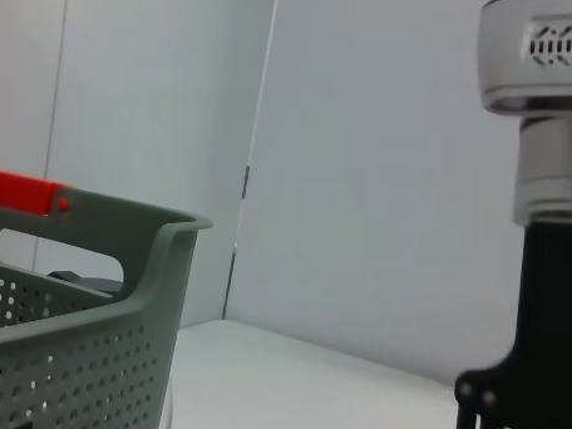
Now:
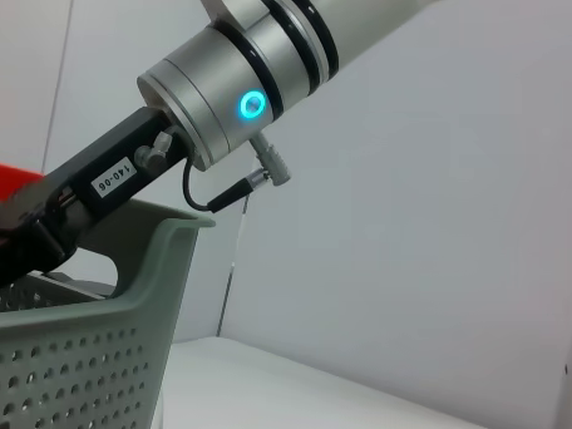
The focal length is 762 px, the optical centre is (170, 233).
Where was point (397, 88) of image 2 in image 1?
[387, 70]
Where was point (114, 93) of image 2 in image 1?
[111, 92]
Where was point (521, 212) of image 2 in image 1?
[512, 187]
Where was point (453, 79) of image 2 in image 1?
[441, 60]
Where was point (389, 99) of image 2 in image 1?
[380, 82]
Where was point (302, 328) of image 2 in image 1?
[305, 308]
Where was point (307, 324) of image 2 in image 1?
[310, 304]
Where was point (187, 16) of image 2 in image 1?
[179, 13]
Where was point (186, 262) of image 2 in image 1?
[187, 262]
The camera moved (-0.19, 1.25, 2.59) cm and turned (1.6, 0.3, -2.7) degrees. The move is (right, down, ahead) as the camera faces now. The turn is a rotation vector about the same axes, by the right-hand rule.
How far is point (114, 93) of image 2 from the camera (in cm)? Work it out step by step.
In image 1: (111, 92)
Lens distortion: small
With the camera's turn undone = (111, 92) rotated by (-1.6, -0.3, 2.7) degrees = (113, 111)
Shift in y = 111 - 93 = 18 px
Pixels from centre = 111 - 233 = -122 px
Depth = (focal length * move down - pixels from centre * move ahead) / shift = (762 * 1.25 - (-122) * 2.59) / 18 = (952.5 - (-315.98)) / 18 = 1268.48 / 18 = 70.5 cm
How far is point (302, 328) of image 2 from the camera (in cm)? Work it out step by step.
In image 1: (305, 308)
Lens distortion: small
With the camera's turn undone = (305, 308) rotated by (-1.6, -0.3, 2.7) degrees = (297, 336)
Shift in y = 336 - 328 = 8 px, too small to triangulate
Depth by eye: about 93.9 cm
